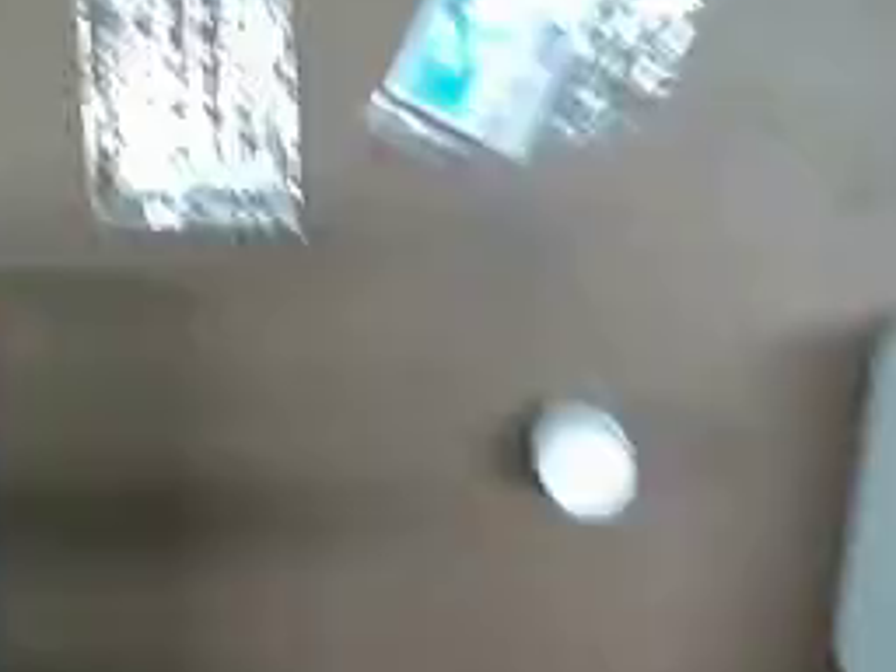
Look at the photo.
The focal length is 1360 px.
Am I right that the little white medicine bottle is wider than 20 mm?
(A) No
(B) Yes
(B)
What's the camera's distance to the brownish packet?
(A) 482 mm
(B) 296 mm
(A)
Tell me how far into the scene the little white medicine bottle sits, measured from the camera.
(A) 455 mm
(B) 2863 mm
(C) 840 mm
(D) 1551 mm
(A)
